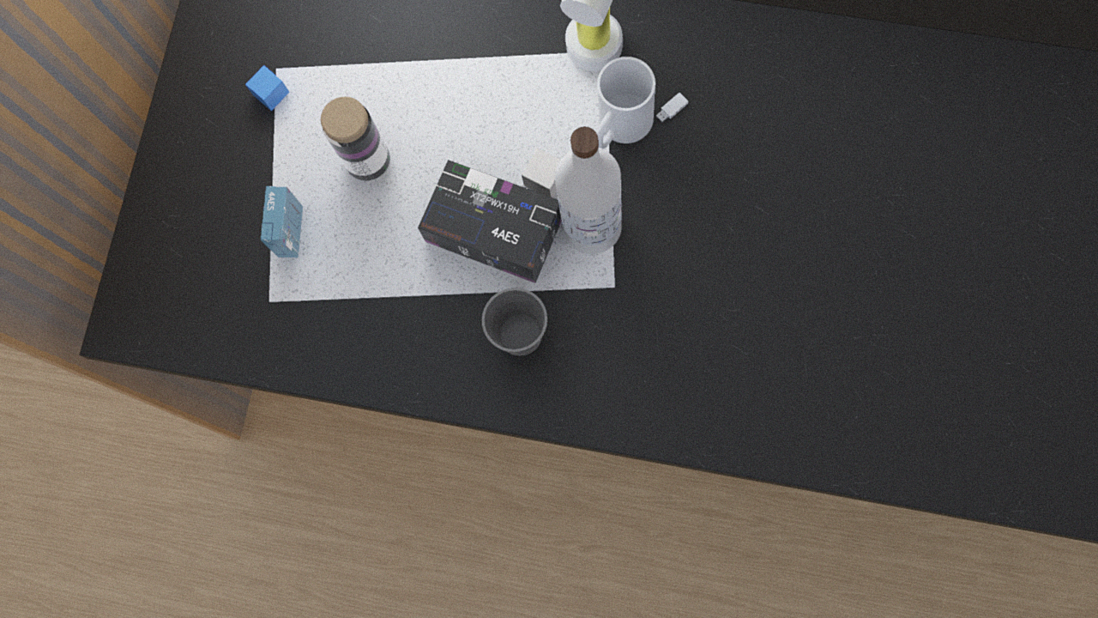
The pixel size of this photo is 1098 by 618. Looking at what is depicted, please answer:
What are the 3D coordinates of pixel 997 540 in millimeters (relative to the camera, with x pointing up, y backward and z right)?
(-435, -2251, 842)

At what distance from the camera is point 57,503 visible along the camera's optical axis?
238.2 centimetres

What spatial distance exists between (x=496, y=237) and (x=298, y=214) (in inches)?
10.81

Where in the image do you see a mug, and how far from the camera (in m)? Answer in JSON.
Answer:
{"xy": [624, 92], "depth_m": 1.593}

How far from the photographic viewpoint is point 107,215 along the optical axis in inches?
66.67

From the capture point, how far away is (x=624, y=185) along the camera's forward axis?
5.155 ft

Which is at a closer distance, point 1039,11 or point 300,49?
point 300,49

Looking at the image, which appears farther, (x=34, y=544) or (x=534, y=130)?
(x=34, y=544)

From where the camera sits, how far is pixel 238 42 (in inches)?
65.23

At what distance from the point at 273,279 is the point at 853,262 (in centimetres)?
75.1

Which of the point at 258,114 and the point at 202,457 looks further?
the point at 202,457

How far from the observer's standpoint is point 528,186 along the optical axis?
61.84 inches

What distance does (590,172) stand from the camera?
132.4 cm

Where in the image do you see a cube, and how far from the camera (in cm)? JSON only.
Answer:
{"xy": [541, 172], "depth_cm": 153.8}

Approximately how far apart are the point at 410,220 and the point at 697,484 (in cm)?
98.2

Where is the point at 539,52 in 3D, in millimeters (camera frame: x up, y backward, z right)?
(347, -1624, -13)

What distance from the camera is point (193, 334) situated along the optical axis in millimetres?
1560

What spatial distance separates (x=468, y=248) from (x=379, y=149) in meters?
0.17

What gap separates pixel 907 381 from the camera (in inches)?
58.54
